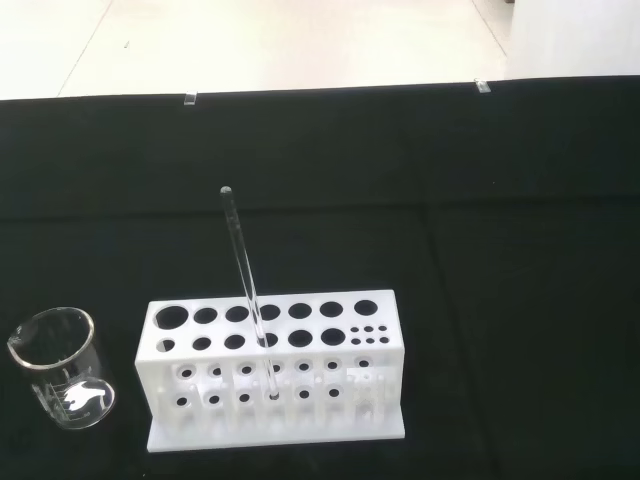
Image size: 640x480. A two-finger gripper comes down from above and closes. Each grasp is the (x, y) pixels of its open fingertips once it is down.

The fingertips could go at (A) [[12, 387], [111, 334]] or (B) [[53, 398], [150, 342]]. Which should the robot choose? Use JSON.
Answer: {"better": "A", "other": "slips"}

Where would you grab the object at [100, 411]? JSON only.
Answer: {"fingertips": [[8, 382], [112, 336]]}

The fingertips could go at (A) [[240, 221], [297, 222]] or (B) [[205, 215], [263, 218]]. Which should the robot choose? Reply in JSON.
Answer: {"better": "B", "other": "finger_hits_object"}

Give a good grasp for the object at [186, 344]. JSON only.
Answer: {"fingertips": [[200, 213], [268, 216]]}

